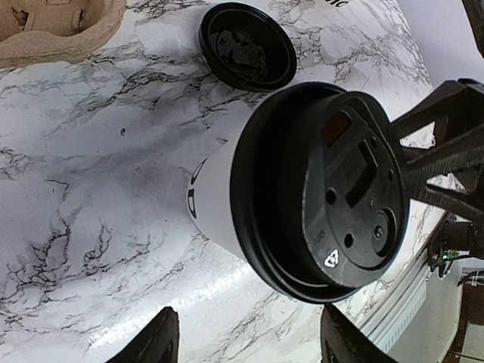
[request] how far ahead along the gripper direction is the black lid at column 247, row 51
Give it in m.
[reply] about 0.172 meters
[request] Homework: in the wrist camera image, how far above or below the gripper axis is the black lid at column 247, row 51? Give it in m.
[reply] 0.111 meters up
